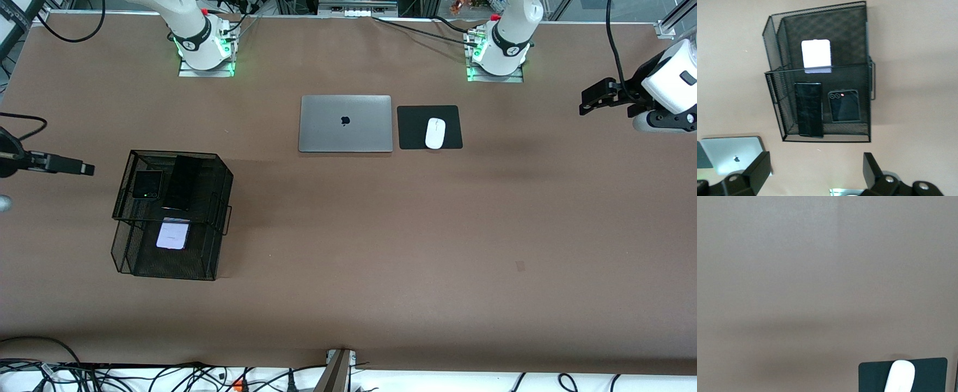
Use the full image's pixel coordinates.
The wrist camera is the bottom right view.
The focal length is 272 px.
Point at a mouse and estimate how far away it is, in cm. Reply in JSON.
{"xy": [900, 382], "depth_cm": 62.6}
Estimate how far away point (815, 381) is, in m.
0.640
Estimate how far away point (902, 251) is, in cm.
55.6
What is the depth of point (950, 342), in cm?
61.4
